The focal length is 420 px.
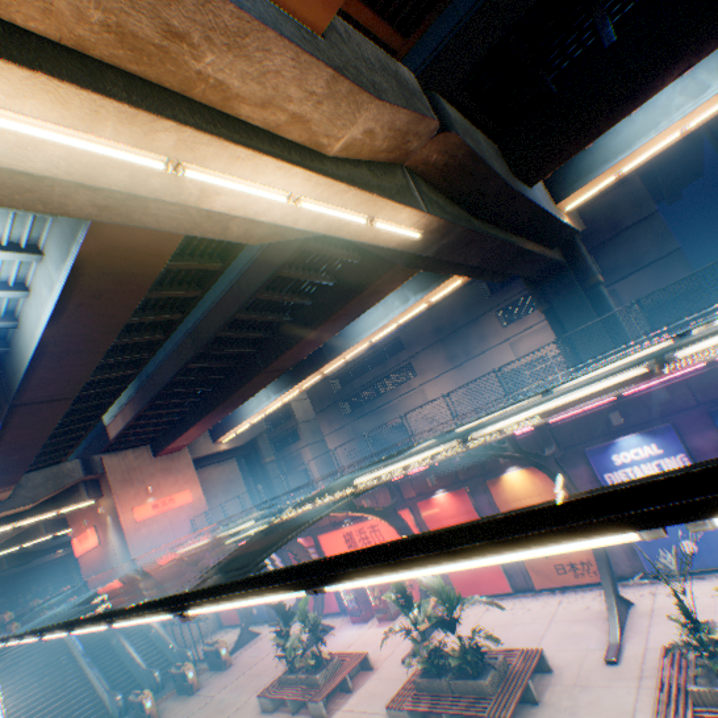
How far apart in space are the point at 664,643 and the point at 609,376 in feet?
34.1

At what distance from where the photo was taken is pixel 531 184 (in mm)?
15769

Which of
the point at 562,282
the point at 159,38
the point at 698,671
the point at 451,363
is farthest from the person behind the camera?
the point at 451,363

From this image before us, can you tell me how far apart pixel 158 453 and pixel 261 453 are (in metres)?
10.6

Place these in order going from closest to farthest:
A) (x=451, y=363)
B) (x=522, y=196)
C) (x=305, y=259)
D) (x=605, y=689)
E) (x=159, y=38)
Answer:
1. (x=159, y=38)
2. (x=605, y=689)
3. (x=522, y=196)
4. (x=305, y=259)
5. (x=451, y=363)

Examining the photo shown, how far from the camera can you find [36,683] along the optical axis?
2277cm

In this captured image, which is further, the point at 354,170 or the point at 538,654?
the point at 538,654

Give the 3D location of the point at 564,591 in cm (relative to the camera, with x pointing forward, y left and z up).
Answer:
(1476, -743, -841)

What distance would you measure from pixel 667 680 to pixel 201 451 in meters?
34.5

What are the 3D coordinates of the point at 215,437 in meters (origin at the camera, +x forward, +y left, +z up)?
(37.32, 12.90, -7.09)

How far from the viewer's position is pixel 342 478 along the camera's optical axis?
22.4 feet

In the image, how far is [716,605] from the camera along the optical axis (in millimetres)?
10848

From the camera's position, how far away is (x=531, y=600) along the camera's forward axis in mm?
15202

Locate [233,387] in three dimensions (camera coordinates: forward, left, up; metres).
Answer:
(25.52, 7.64, -1.79)

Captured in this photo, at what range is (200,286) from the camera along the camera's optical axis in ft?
53.3

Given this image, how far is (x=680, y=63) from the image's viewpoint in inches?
493

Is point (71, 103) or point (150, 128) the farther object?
point (150, 128)

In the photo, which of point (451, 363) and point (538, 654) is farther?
point (451, 363)

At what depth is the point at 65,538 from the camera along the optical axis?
55.6 meters

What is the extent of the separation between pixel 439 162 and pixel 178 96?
759 cm

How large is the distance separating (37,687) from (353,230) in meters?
30.7

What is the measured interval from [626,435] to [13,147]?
52.1ft

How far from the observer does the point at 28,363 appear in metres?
13.0
